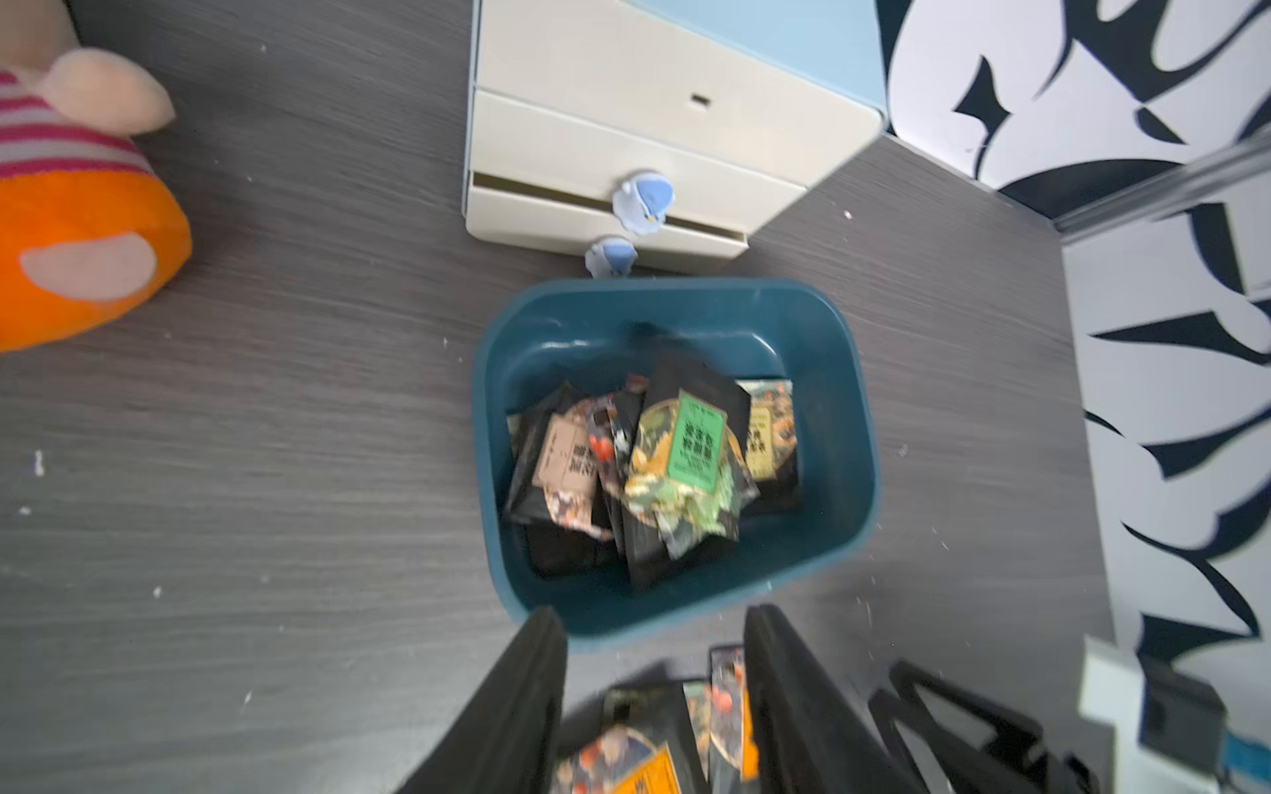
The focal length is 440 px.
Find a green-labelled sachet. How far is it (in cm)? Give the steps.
Position in the image: (695, 441)
Endpoints: (691, 485), (706, 404)
Span in pixels = √((706 - 691)² + (485 - 404)²) = 82 px
Actual span ≈ 4.6 cm
Distance = focal length × actual span / span in pixels = 440 × 4.6 / 82 = 24.7 cm
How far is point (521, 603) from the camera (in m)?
0.192
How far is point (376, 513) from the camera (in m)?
0.230
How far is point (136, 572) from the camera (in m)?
0.191
